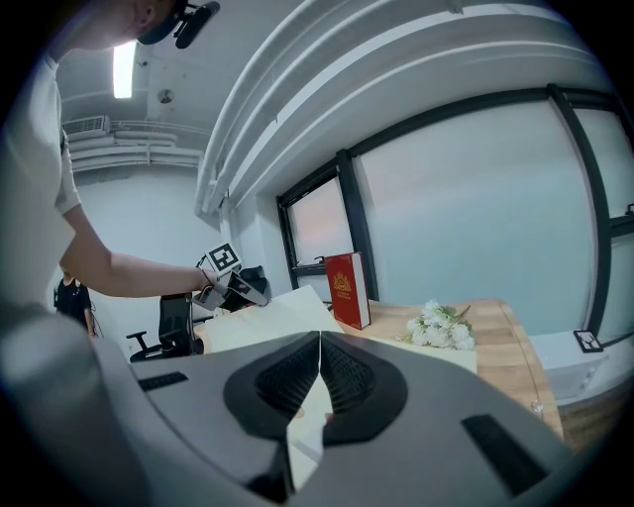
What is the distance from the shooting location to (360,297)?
1.583ft

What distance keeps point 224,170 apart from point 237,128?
968 millimetres

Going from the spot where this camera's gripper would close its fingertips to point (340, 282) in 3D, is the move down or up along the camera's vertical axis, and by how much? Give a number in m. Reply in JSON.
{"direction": "down", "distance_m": 0.043}

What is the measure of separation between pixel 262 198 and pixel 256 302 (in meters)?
1.471

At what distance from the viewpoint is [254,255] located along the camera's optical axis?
1695mm

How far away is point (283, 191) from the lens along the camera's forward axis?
5.111ft

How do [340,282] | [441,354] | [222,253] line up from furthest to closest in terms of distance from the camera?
[340,282] > [222,253] > [441,354]

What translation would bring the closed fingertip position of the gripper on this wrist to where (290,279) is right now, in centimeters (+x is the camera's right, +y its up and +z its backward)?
(-31.4, -20.6, -157.5)

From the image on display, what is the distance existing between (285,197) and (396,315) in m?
1.533

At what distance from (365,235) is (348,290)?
611 mm

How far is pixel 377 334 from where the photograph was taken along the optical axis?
0.434 m

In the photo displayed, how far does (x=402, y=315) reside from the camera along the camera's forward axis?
0.508 m

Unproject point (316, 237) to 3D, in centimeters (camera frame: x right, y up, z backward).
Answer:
(-2.3, 19.0, -141.3)

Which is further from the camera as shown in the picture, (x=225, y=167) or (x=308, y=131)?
(x=225, y=167)

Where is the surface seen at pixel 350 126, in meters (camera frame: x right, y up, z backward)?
(0.200, 0.838, -0.768)

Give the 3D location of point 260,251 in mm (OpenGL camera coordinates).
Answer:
(-639, 66, -1564)

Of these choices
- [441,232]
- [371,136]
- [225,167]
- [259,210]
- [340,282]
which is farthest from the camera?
[259,210]

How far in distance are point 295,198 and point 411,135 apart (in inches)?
45.29

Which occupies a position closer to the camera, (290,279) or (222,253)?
(222,253)

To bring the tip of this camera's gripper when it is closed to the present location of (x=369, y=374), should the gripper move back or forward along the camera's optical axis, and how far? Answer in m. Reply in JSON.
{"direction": "back", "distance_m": 0.054}

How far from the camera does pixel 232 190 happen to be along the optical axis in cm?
166.0

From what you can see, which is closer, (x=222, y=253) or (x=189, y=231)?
(x=222, y=253)

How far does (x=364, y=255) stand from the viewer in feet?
3.381

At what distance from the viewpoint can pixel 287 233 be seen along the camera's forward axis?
1.640m

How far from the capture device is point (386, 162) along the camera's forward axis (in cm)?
88.8

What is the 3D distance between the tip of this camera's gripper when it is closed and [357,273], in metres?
0.398

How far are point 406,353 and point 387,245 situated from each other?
40.66 inches
